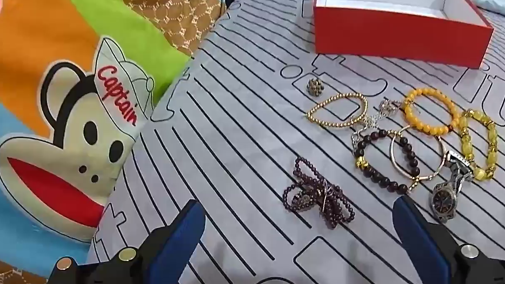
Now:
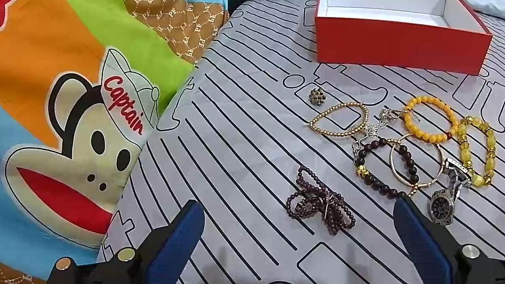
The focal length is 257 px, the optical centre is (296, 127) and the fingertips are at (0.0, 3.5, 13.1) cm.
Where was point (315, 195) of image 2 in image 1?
[312, 187]
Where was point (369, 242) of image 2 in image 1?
[369, 237]
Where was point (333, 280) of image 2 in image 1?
[332, 276]
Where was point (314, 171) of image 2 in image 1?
[312, 162]
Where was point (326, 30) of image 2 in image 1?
[325, 21]
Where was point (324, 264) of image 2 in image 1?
[322, 259]
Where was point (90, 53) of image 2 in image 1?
[85, 41]
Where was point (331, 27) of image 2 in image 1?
[330, 18]
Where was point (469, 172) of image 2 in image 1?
[471, 165]
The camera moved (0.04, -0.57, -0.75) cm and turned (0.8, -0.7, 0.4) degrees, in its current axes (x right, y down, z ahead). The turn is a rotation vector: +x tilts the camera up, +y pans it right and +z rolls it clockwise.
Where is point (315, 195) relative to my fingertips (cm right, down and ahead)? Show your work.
Same point in image 1: (312, 187)
Lens distortion: small
With the camera's turn undone = (312, 187) rotated by (-0.8, 0.7, -0.4) degrees = (316, 191)
Parallax in y = 191 - 195 = -4 px, too small to triangulate
Estimated depth ≈ 21.3 cm
Right of the camera ≈ 1.6 cm
Down from the camera ≈ 5.8 cm
Offset = (right, down, depth) - fingertips = (1.6, 5.8, 21.3) - (0.0, 3.5, 13.1) = (1.6, 2.3, 8.2) cm
Between the fingers? no
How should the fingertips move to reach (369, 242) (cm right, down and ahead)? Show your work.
Same point in image 1: (369, 237)
Lens distortion: too large to triangulate
Estimated depth ≈ 18.0 cm
Right of the camera ≈ 5.7 cm
Down from the camera ≈ 9.0 cm
Offset = (right, down, depth) - fingertips = (5.7, 9.0, 18.0) - (0.0, 3.5, 13.1) = (5.7, 5.5, 4.9) cm
Between the fingers? no
